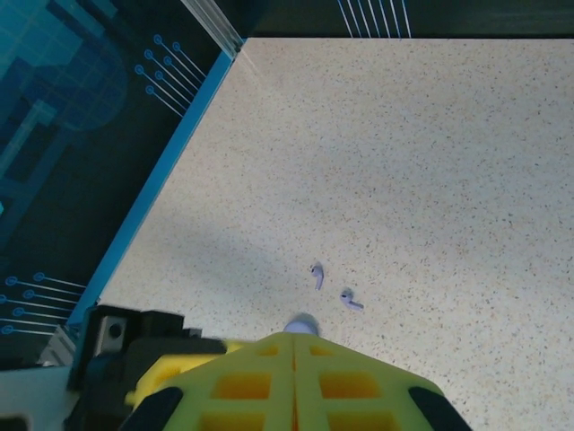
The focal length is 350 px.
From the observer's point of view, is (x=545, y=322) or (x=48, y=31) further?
(x=48, y=31)

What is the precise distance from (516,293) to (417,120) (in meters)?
0.27

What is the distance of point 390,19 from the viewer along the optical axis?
56.1cm

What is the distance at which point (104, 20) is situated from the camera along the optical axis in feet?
2.05

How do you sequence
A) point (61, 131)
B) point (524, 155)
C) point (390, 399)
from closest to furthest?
1. point (390, 399)
2. point (524, 155)
3. point (61, 131)

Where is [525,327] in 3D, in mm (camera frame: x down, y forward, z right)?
(113, 362, 247)

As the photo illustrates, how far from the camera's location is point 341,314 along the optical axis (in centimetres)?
45.8

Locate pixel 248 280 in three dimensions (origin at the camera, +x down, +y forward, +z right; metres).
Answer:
(0.095, 0.545, -0.061)

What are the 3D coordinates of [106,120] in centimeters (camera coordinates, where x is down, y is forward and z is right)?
(-19.2, 68.0, -35.5)

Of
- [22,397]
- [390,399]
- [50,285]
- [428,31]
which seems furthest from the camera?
[50,285]

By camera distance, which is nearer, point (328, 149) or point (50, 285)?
point (328, 149)

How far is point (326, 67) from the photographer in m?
0.63

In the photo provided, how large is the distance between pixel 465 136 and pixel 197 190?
1.522 ft

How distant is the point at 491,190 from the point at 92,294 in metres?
0.75

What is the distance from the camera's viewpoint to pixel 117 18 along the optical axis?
2.097ft

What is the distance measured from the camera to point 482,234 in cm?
41.4

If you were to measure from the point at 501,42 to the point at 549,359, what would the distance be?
41.9 cm

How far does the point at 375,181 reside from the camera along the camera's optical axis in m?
0.51

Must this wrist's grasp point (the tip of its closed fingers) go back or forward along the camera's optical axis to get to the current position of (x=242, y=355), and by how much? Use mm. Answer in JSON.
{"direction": "back", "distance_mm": 17}

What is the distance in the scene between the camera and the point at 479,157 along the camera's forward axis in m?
0.45

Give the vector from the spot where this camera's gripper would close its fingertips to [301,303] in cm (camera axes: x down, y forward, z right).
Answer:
(8.3, 39.6, 1.7)

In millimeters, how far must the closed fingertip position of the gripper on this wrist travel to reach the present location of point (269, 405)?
35

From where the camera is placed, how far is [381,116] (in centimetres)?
54.2

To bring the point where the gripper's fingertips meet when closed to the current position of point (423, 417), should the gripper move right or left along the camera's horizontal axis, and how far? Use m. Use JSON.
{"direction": "right", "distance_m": 0.020}

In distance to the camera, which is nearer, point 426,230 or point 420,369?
point 420,369

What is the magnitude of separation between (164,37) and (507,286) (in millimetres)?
748

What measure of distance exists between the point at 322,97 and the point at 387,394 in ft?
1.99
